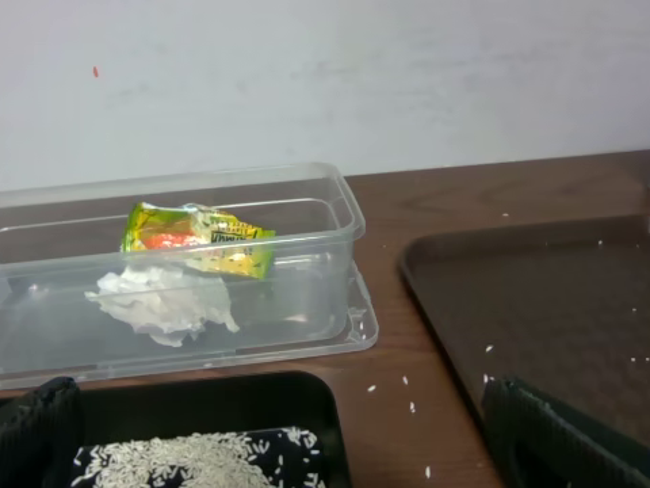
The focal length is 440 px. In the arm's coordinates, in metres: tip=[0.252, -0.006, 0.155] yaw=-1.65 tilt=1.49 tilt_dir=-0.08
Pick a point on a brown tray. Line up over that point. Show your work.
Brown tray: pixel (566, 304)
Where the gripper would land: below the image
Gap right in the image ≈ 0.224 m
Gap up in the image ≈ 0.215 m
Image right, in the arm's axes = (cos(yaw), sin(yaw)) = (cos(-1.65), sin(-1.65)) = (-0.079, -0.997)
Image up, in the arm's axes = (-sin(yaw), cos(yaw)) = (0.997, -0.079)
Move = gap right × image right + gap up × image up = 0.224 × (-0.079, -0.997) + 0.215 × (0.997, -0.079) = (0.197, -0.240) m
Goal = tip + move = (0.252, -0.006) + (0.197, -0.240) = (0.449, -0.246) m
Length of the move = √(0.197² + (-0.240)²) = 0.310 m
Lined up before moving (within 0.02 m)? 0.310 ≥ 0.02, so no
